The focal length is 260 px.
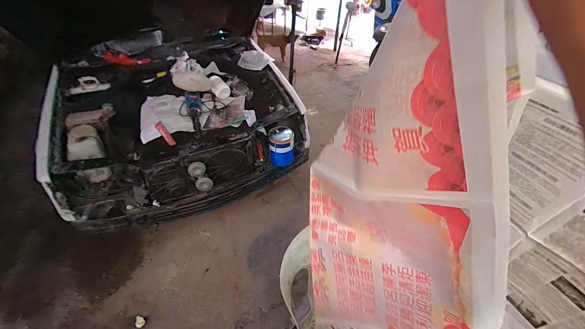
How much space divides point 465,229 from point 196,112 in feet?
5.144

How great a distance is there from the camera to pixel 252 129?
1.611 meters

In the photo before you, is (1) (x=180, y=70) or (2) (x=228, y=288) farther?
(1) (x=180, y=70)

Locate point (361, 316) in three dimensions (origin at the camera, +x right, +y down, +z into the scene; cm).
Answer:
(12.9, 28.6, 48.2)

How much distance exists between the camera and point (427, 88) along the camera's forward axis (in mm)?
221

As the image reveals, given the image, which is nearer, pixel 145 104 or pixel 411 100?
pixel 411 100

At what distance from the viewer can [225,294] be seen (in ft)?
5.110

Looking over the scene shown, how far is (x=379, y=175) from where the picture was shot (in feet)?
1.030

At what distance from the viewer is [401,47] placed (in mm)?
225

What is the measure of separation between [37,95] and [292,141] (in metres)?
1.958

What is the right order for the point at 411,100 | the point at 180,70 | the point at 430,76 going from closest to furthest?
the point at 430,76, the point at 411,100, the point at 180,70

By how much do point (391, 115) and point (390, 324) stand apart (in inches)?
15.42

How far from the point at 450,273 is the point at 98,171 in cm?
174.8

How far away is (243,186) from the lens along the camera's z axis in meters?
1.710

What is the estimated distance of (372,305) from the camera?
464 millimetres

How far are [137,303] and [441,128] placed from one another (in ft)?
6.114

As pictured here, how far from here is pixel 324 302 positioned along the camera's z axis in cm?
50.0

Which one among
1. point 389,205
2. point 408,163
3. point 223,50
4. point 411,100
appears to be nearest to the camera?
point 411,100

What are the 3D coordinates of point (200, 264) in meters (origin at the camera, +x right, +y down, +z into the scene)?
(-0.613, 0.665, 1.706)

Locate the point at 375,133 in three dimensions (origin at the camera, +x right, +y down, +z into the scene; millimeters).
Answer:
(94, -35, 288)

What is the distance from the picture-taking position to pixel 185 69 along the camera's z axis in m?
1.817

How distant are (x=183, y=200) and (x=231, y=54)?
4.810ft

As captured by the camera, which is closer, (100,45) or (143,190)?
(143,190)
